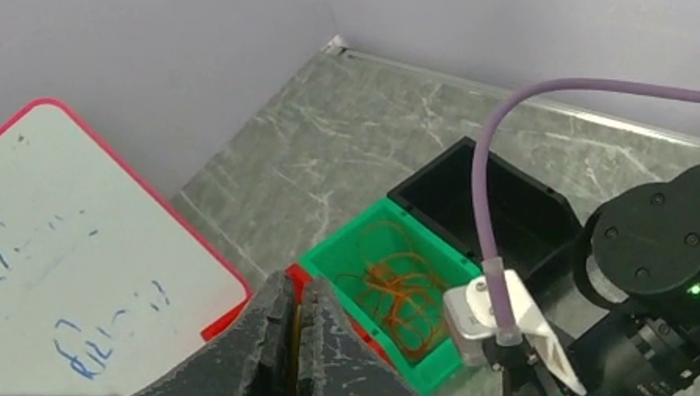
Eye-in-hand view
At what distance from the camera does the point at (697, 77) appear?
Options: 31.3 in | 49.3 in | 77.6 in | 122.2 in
31.3 in
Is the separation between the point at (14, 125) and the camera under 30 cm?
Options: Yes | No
No
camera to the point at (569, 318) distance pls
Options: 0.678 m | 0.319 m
0.678 m
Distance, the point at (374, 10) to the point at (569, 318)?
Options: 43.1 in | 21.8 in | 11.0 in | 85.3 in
21.8 in
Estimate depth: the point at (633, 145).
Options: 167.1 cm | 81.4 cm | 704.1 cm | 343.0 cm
81.4 cm
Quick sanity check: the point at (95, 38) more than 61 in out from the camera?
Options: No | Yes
No
